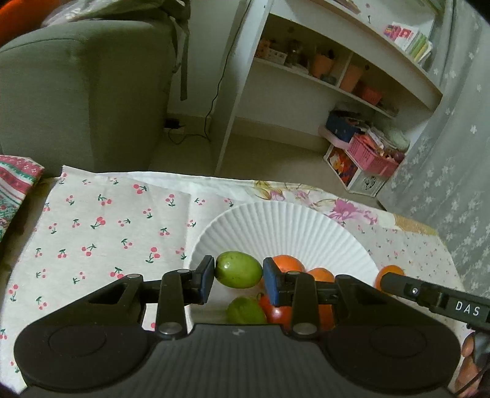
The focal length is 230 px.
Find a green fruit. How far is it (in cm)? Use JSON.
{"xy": [237, 270], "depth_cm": 14.8}
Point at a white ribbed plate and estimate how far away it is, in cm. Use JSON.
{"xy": [269, 228], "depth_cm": 24.4}
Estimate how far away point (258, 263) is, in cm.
15.6
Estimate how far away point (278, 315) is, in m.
0.16
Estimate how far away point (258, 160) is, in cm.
107.8
